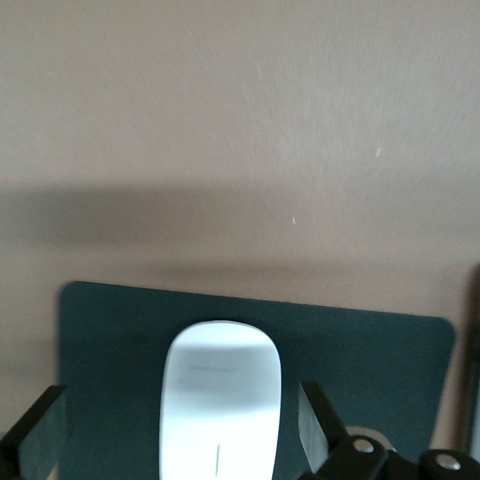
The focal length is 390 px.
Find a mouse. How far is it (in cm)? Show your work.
Pixel: (219, 405)
Endpoints: (161, 400), (280, 400)
Apparent size = 280 - 161 = 119 px
Real size ≈ 5.9 cm
Distance from the camera = focal length × real size / apparent size = 390 × 5.9 / 119 = 19.3 cm
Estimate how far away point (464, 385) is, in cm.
20.1
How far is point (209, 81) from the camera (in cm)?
17.1
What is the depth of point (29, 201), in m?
0.186
